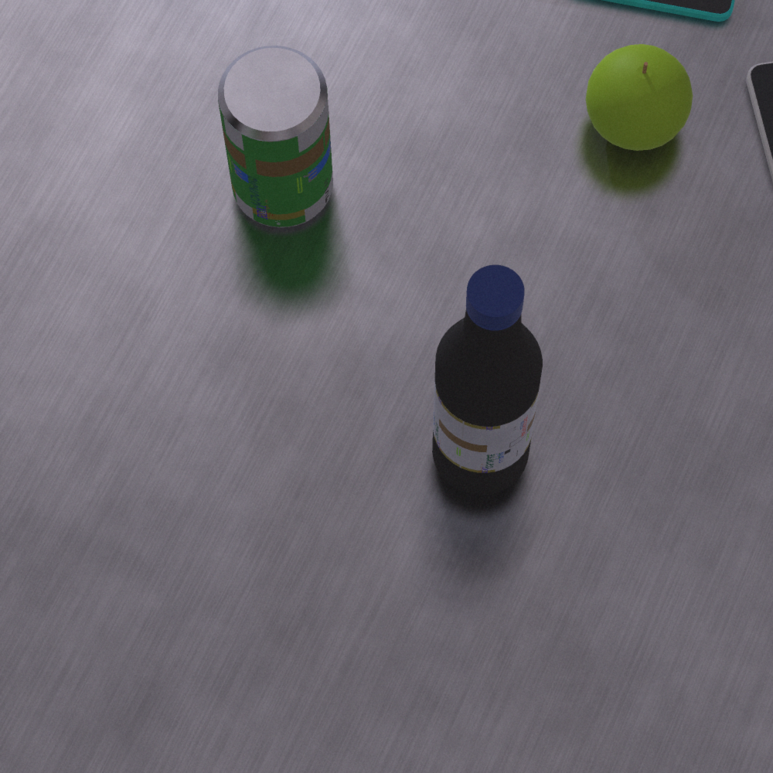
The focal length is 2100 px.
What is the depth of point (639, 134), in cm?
133.9
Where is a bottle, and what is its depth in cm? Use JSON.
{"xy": [486, 387], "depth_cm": 114.9}
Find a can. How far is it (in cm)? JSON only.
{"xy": [277, 135], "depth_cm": 125.2}
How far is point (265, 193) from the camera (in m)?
1.316
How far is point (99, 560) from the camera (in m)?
1.276
